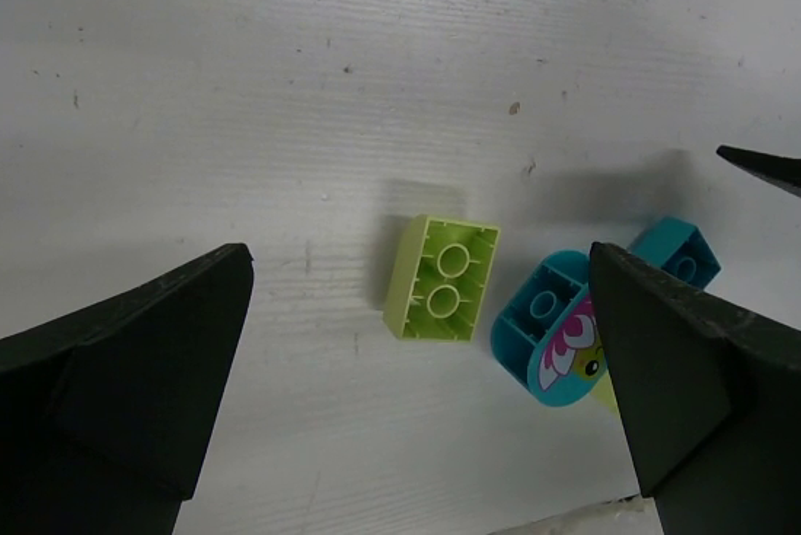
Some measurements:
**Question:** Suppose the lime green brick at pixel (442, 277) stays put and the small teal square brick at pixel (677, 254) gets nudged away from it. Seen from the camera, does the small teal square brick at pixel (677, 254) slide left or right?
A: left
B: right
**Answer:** B

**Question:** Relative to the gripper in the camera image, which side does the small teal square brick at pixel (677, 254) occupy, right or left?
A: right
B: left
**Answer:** A

